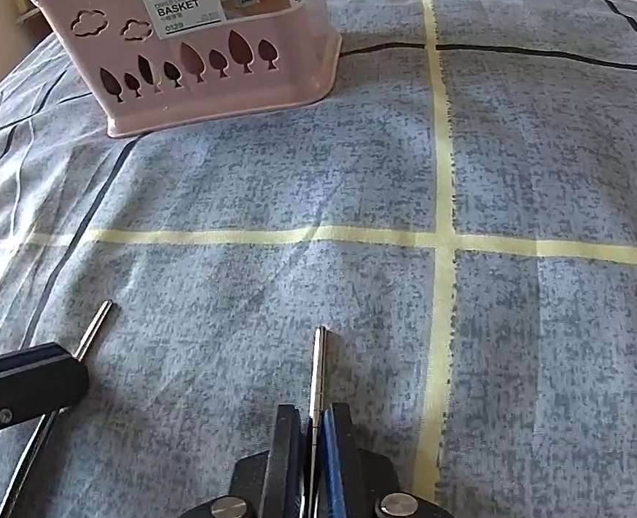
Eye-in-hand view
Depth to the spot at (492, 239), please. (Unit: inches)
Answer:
About 5.8 in.
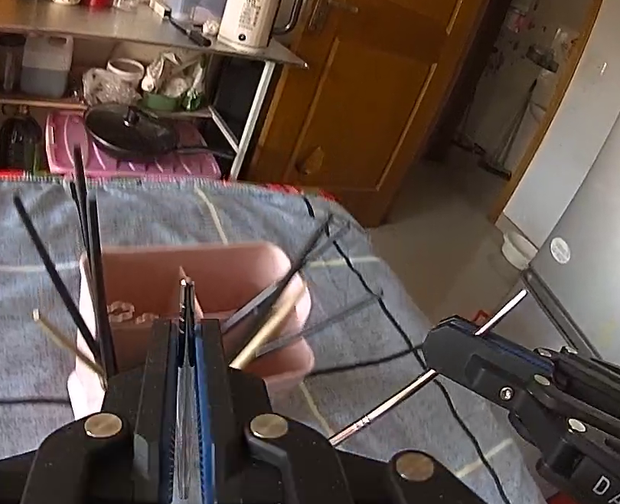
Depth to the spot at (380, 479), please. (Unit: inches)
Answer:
About 3.1 in.
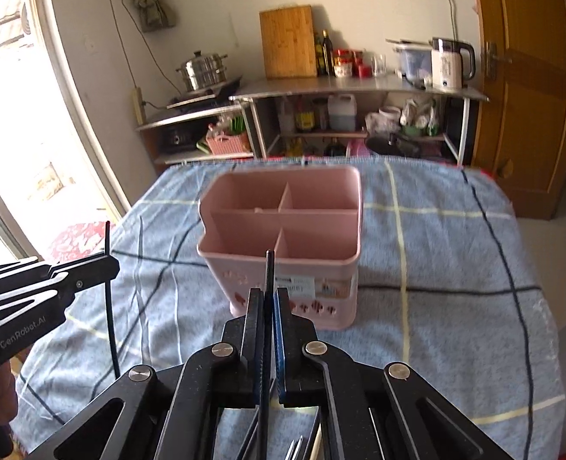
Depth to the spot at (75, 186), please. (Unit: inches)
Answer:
About 109.2 in.
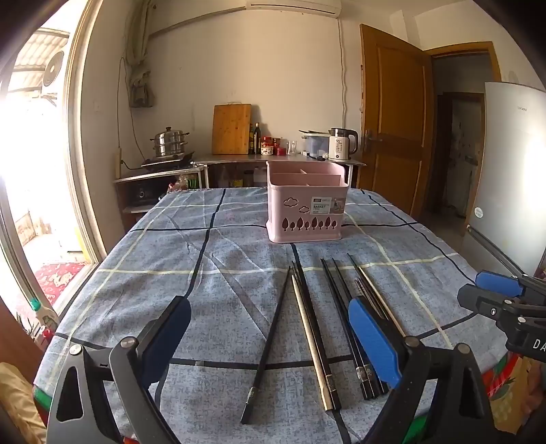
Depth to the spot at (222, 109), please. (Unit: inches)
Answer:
About 57.5 in.
